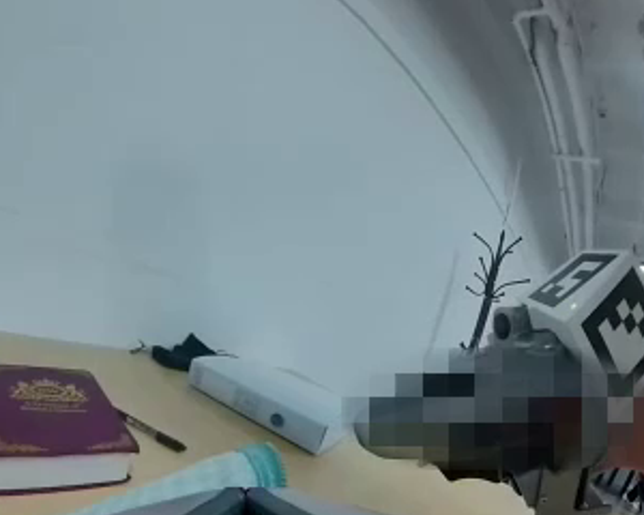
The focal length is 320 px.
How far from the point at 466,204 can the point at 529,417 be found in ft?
6.73

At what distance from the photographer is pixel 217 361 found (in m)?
0.64

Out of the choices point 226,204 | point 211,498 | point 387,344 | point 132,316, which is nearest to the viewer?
point 211,498

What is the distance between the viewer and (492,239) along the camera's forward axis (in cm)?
243.2

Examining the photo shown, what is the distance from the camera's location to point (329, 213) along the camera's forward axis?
116.3cm

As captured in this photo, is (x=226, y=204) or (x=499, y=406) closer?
(x=499, y=406)

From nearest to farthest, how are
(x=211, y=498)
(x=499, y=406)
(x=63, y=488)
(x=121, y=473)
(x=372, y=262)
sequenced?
(x=211, y=498)
(x=499, y=406)
(x=63, y=488)
(x=121, y=473)
(x=372, y=262)

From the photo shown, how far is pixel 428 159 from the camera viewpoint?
1626 millimetres

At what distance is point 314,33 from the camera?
3.454 feet

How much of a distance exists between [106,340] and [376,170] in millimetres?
1136

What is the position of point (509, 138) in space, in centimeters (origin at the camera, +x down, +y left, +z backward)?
(-97.6, -150.7, -257.2)

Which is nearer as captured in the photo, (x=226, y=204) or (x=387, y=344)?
(x=226, y=204)

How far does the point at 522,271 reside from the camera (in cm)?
323.7

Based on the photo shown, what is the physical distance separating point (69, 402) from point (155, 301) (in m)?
0.48

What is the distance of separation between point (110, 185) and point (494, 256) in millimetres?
1974

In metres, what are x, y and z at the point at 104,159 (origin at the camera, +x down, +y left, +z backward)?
(-0.244, 0.470, -0.629)

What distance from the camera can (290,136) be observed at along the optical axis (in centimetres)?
101.3

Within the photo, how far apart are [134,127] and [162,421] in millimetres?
657

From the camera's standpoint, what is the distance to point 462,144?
1.91 m

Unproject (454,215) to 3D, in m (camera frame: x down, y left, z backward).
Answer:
(-0.247, -0.745, -1.894)

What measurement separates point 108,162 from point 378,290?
1.13 metres

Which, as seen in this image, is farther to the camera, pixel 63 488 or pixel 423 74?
pixel 423 74

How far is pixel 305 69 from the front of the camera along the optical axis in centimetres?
103.6
